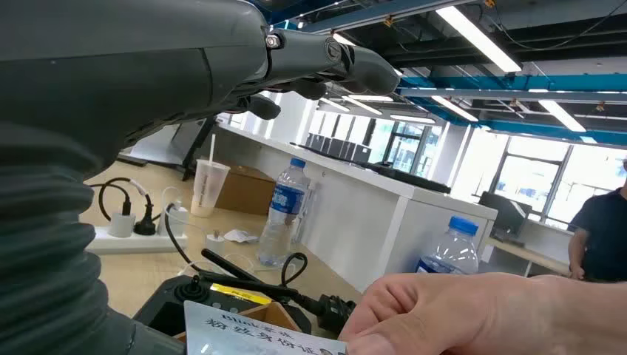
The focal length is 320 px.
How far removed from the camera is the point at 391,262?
36.5cm

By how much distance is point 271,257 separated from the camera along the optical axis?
2.070 feet

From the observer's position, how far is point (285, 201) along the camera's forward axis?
625 mm

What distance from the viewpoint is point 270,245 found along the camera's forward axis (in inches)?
24.86

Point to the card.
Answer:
(259,336)

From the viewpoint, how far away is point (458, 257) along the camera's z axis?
0.347 metres
